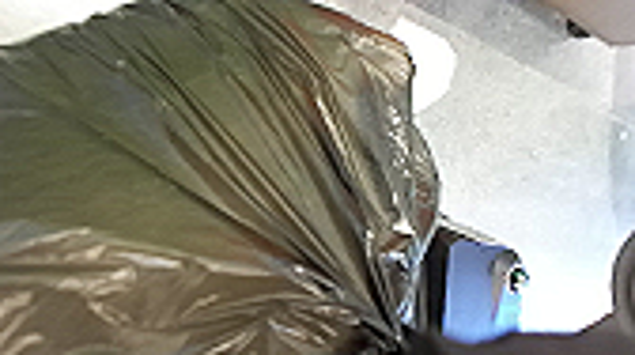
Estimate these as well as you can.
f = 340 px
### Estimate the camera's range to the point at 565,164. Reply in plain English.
Relative to the camera, the point at 565,164 sits at a depth of 131.5 cm.

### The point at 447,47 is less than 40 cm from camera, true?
no

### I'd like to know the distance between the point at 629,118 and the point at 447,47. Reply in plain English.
Straight-line distance, the point at 629,118 to the point at 447,47: 129.3 cm.

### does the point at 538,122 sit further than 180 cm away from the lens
no

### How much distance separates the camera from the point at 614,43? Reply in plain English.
Seen from the camera, the point at 614,43 lies at a depth of 115.6 cm.

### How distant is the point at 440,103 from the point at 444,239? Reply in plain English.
Measured point to point, the point at 444,239 and the point at 440,103 are 49.1 cm apart.

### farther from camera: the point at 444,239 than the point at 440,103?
no

